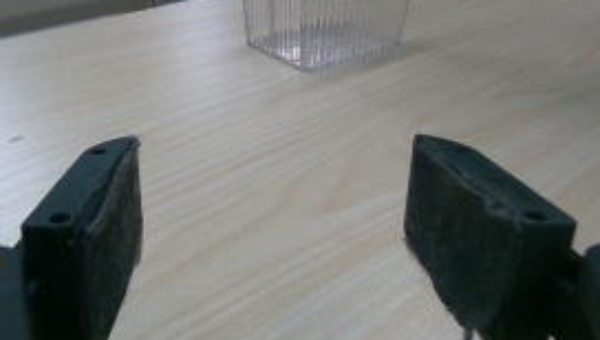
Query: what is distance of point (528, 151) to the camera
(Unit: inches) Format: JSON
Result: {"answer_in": 10.2}
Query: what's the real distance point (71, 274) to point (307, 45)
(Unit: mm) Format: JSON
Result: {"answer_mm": 279}
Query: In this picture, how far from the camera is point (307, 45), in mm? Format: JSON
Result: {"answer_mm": 324}
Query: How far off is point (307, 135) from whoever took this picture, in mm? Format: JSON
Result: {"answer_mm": 263}
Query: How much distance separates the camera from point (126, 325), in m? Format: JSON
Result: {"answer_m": 0.157}
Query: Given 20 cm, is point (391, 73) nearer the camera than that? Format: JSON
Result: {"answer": false}
